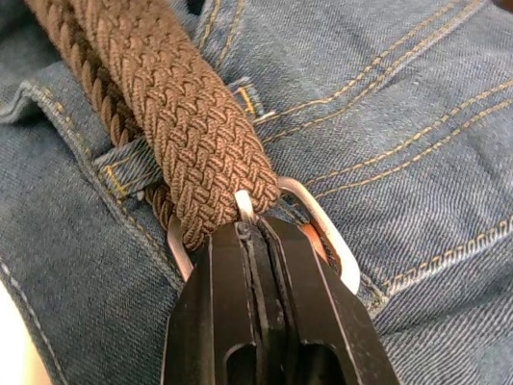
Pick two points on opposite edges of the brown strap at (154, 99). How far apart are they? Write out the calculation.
Actual size ~ 3.3 cm
Edges: (108, 128), (209, 66)
Apparent size = sqrt((209 - 108)**2 + (128 - 66)**2) = 119 px
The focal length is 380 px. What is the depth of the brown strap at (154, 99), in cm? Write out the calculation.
Distance from the camera = focal length * actual size / apparent size = 380 * 3.3 / 119 = 10.5 cm
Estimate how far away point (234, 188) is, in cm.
9.6
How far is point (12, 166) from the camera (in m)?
0.12
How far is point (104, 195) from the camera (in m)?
0.11
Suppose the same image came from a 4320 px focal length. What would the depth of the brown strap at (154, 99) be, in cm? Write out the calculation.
Distance from the camera = focal length * actual size / apparent size = 4320 * 3.3 / 119 = 119.8 cm
